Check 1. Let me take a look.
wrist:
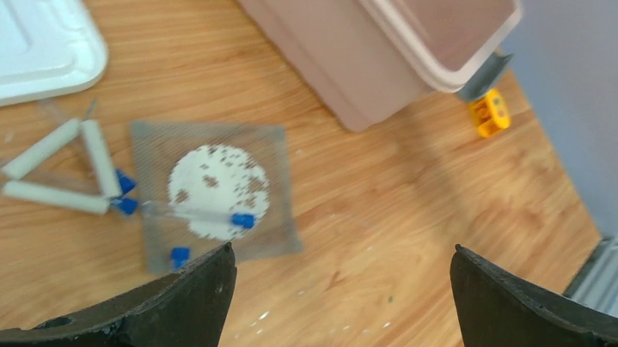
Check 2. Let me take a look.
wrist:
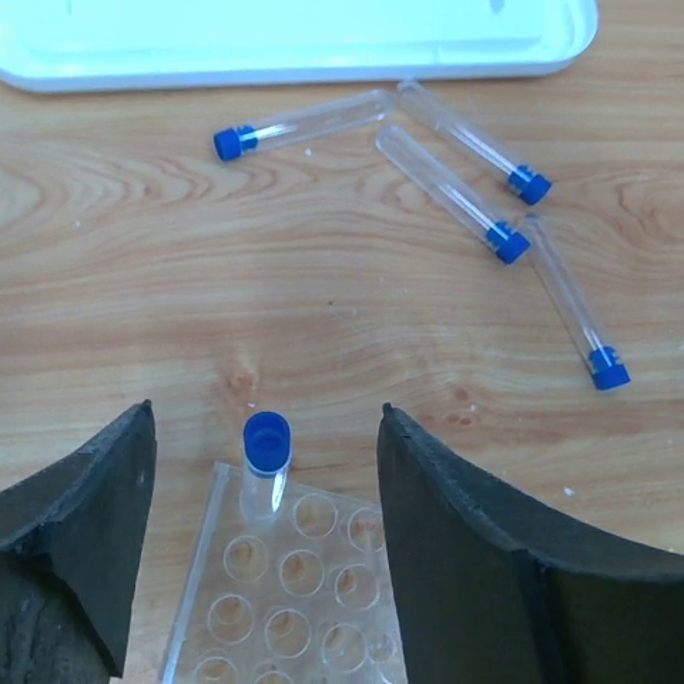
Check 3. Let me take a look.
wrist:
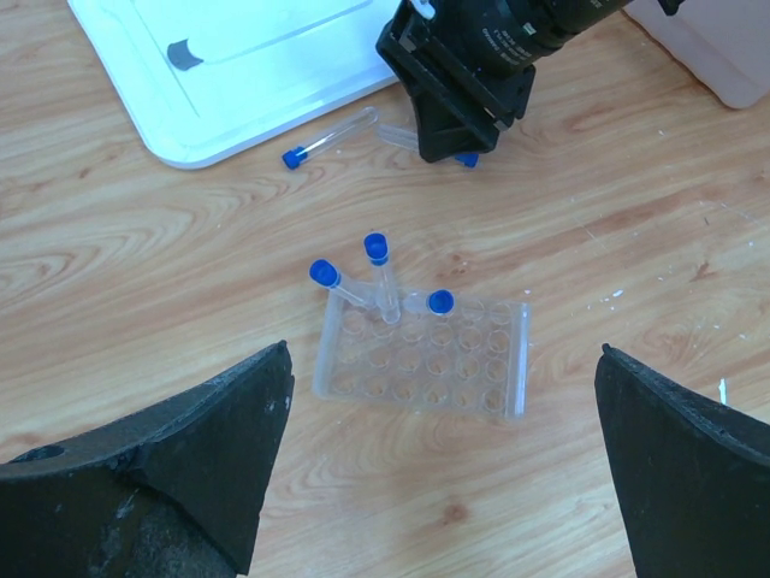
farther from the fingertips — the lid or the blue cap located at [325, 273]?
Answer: The lid.
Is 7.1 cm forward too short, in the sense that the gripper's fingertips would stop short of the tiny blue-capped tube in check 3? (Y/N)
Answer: Y.
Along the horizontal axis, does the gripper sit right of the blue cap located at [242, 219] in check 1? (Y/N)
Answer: Y.
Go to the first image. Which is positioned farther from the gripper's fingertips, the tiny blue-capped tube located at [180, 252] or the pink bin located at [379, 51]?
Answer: The pink bin.
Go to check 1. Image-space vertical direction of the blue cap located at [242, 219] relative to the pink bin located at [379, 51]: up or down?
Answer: Down.
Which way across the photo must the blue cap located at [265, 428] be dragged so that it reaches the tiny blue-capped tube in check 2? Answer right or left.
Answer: Right.
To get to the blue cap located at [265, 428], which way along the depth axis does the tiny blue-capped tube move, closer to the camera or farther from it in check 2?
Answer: Closer.
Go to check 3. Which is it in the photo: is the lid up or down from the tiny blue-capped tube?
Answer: Up.
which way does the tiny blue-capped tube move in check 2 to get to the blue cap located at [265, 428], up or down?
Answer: Down.
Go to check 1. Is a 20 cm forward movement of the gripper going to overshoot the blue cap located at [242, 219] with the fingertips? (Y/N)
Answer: Y.
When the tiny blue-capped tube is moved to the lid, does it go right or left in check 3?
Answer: Left.
